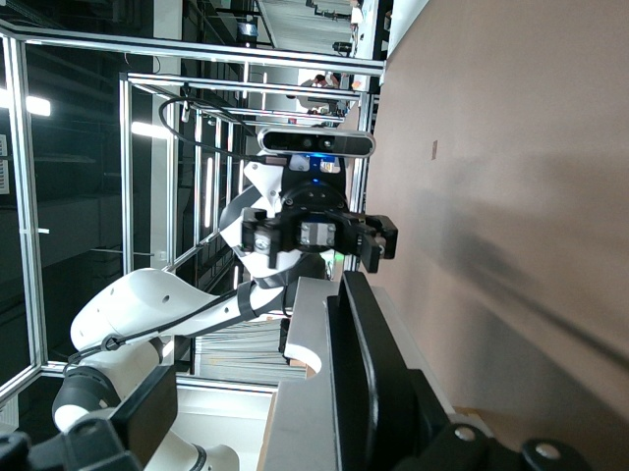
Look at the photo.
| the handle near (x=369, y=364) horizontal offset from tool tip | 30 mm right |
